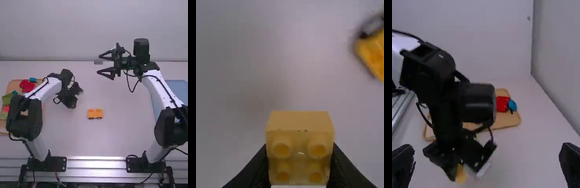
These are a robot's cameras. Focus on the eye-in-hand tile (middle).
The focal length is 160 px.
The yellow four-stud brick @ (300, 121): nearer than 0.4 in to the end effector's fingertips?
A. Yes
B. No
B. No

